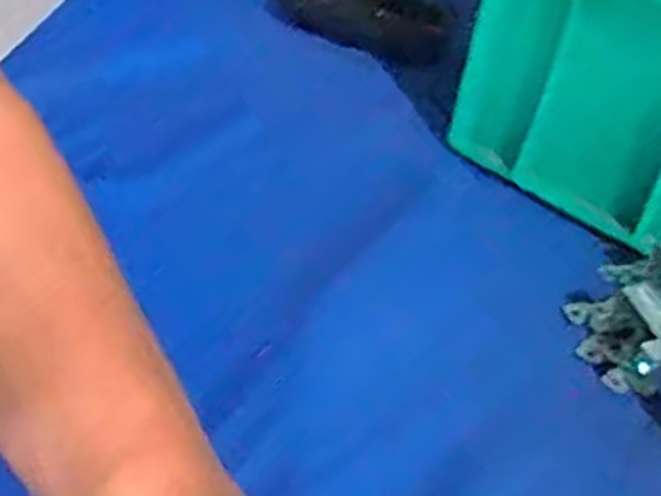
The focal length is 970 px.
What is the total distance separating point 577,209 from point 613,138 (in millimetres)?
42

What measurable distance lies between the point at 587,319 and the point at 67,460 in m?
0.251

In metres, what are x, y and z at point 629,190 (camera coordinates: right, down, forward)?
(0.141, -0.028, 0.481)

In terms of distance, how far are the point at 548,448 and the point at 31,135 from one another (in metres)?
0.281

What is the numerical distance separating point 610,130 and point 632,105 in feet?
0.055

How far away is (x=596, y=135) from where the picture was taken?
479 mm

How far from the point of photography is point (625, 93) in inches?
18.20

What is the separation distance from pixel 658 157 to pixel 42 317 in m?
0.298

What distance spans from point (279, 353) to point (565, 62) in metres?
0.262

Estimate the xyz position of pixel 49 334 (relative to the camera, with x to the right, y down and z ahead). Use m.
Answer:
(-0.089, 0.027, 0.299)

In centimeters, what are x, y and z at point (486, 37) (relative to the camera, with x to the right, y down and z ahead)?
(7.9, -10.8, 50.3)

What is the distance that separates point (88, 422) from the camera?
0.915ft

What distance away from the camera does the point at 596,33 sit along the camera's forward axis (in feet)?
1.502

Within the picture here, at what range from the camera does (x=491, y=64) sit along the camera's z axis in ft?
1.661

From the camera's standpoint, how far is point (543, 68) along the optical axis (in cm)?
48.2

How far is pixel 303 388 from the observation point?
0.608 metres

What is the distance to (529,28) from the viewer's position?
1.572 feet

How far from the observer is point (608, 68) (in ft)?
1.517
